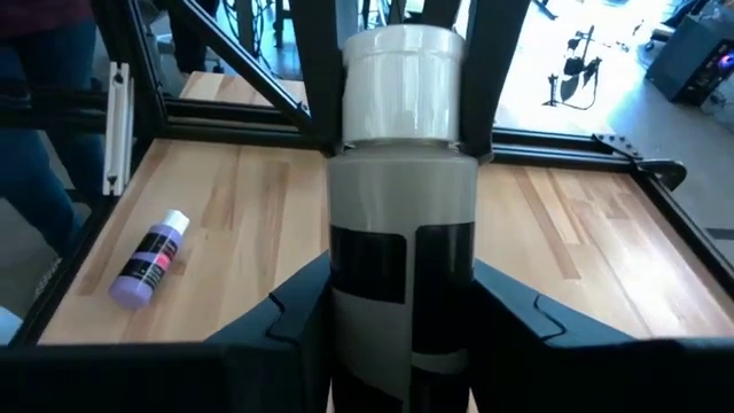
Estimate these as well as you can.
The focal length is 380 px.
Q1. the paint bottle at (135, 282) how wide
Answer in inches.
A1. It's about 1.3 inches across.

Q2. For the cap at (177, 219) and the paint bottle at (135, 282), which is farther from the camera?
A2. I think the cap.

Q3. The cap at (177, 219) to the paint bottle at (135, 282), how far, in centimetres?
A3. It's about 7.9 centimetres.

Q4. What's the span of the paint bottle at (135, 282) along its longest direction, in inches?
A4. around 4.0 inches

